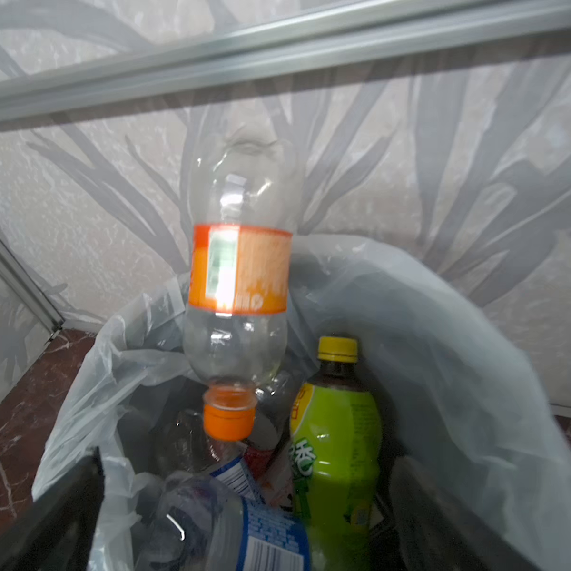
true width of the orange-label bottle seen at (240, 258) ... 0.051 meters
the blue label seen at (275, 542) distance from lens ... 0.174 meters
